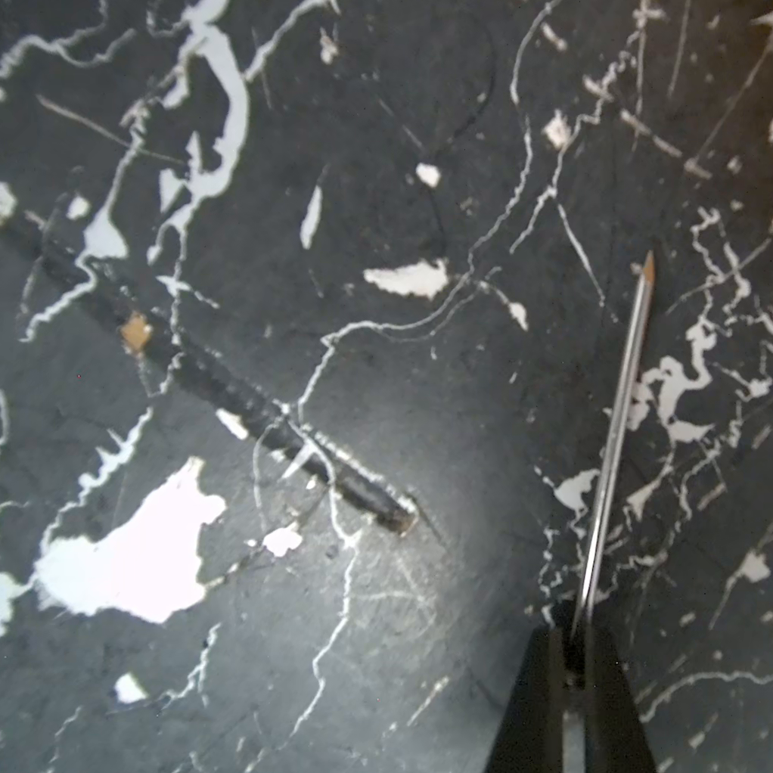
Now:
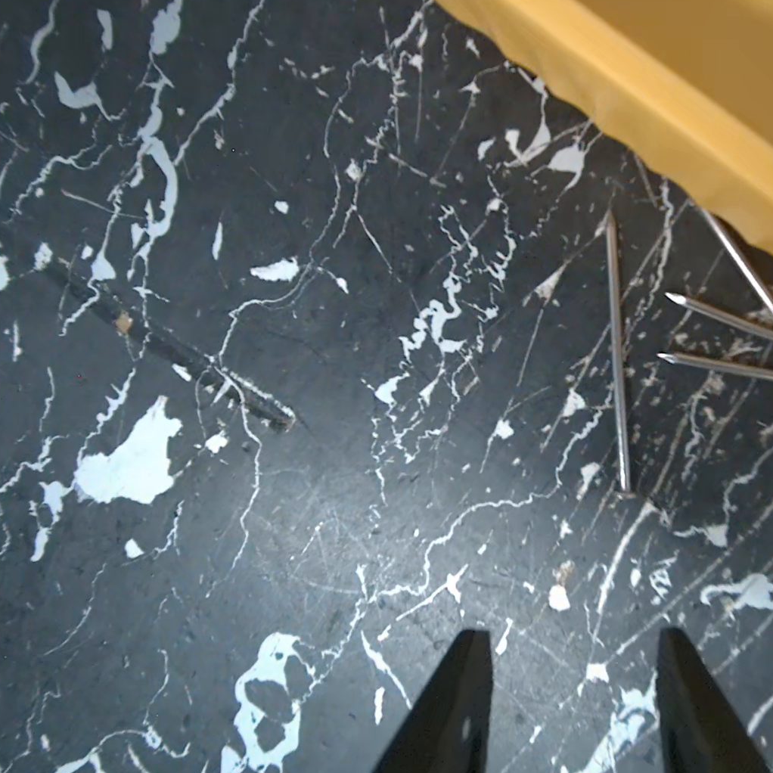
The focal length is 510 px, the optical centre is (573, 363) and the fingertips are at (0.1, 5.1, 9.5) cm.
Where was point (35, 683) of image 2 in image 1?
out of view
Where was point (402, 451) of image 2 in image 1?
[588, 585]
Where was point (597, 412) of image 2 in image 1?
out of view
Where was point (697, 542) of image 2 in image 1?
out of view
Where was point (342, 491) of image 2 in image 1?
[484, 634]
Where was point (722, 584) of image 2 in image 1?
out of view
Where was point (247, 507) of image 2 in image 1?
[326, 644]
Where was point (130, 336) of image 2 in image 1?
[146, 356]
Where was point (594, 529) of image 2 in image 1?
out of view
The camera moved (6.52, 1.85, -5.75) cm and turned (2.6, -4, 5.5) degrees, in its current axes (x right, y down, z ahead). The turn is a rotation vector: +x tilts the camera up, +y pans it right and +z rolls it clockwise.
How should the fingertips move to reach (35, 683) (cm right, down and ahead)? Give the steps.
In image 1: out of view, so can't triangulate
Depth: about 16.7 cm
Right of the camera: about -17.7 cm
Down from the camera: about 9.8 cm
Offset = (right, down, depth) - fingertips = (-17.7, 9.8, 16.7) - (0.1, 5.1, 9.5) = (-17.8, 4.7, 7.2) cm
Between the fingers? no
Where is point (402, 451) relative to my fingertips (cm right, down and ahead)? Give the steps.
In image 1: (588, 585)
Lens distortion: small
With the camera's turn undone = (588, 585) rotated by (-2.6, 4, -5.5) degrees = (647, 610)
Parallax in x = 647 - 402 = 245 px
Pixels from centre = 647 - 573 = 74 px
Depth = (focal length * move right - pixels from centre * move ahead) / parallax = (510 * 6.52 - 74 * (-5.75)) / 245 = (3325.2 - (-425.5)) / 245 = 3750.7 / 245 = 15.3 cm
Right of the camera = (x - centre x) * depth / focal length = (402 - 573) * 15.3 / 510 = -5.1 cm
Down from the camera = (y - centre y) * depth / focal length = (451 - 363) * 15.3 / 510 = 2.6 cm
Offset = (right, down, depth) - fingertips = (-5.1, 2.6, 15.3) - (0.1, 5.1, 9.5) = (-5.2, -2.5, 5.8) cm
Between the fingers? no
